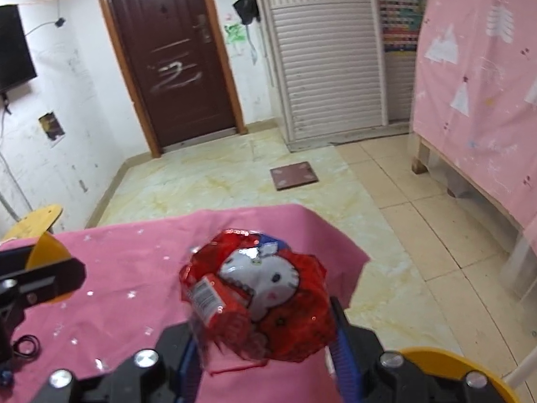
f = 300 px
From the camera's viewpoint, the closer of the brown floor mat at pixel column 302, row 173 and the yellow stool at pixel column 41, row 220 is the yellow stool.
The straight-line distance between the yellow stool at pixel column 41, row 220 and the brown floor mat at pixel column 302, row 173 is 56.7 inches.
